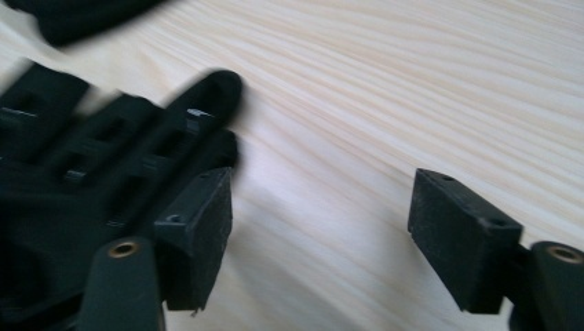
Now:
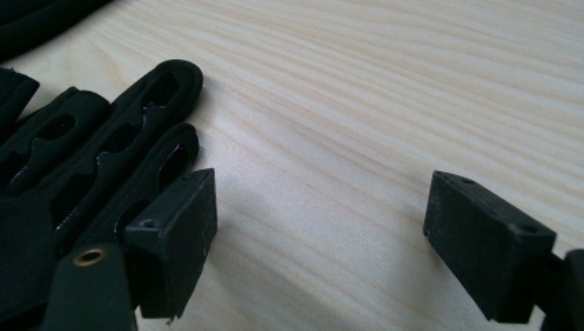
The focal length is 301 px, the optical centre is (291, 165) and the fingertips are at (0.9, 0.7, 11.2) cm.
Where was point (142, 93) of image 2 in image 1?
[189, 100]
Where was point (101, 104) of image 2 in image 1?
[149, 109]
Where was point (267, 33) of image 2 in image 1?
[304, 46]
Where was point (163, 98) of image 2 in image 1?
[207, 106]
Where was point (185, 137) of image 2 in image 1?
[226, 143]
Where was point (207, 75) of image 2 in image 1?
[247, 84]
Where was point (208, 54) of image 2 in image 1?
[248, 64]
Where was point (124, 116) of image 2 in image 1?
[172, 122]
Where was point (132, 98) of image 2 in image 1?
[179, 105]
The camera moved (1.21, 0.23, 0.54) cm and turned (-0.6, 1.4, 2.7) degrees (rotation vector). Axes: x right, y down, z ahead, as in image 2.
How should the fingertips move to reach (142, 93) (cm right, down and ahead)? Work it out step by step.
Same point in image 1: (189, 100)
Lens distortion: small
With the camera's turn undone = (189, 100) rotated by (0.6, -1.4, -2.7) degrees = (177, 101)
Disparity in x = 177 - 142 = 35 px
Pixels from centre = 177 - 291 = -114 px
Depth = (focal length * move right - pixels from centre * move ahead) / disparity = (301 * 1.21 - (-114) * 0.54) / 35 = (364.21 - (-61.56)) / 35 = 425.77 / 35 = 12.2 cm
Right of the camera = (x - centre x) * depth / focal length = (142 - 291) * 12.2 / 301 = -6.0 cm
Down from the camera = (y - centre y) * depth / focal length = (93 - 165) * 12.2 / 301 = -2.9 cm
From the fingertips = (right, down, depth) - fingertips = (-6.0, -2.9, 12.2) - (0.9, 0.7, 11.2) = (-6.9, -3.6, 1.0) cm
Would closing now pinch that exact spot? no
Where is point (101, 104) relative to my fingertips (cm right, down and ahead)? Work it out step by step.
Same point in image 1: (149, 109)
Lens distortion: small
With the camera's turn undone = (149, 109) rotated by (0.6, -1.4, -2.7) degrees = (137, 112)
Disparity in x = 137 - 101 = 36 px
Pixels from centre = 137 - 291 = -154 px
Depth = (focal length * move right - pixels from centre * move ahead) / disparity = (301 * 1.21 - (-154) * 0.54) / 36 = (364.21 - (-83.16)) / 36 = 447.37 / 36 = 12.4 cm
Right of the camera = (x - centre x) * depth / focal length = (101 - 291) * 12.4 / 301 = -7.8 cm
Down from the camera = (y - centre y) * depth / focal length = (104 - 165) * 12.4 / 301 = -2.5 cm
From the fingertips = (right, down, depth) - fingertips = (-7.8, -2.5, 12.4) - (0.9, 0.7, 11.2) = (-8.7, -3.2, 1.2) cm
Would closing now pinch that exact spot? no
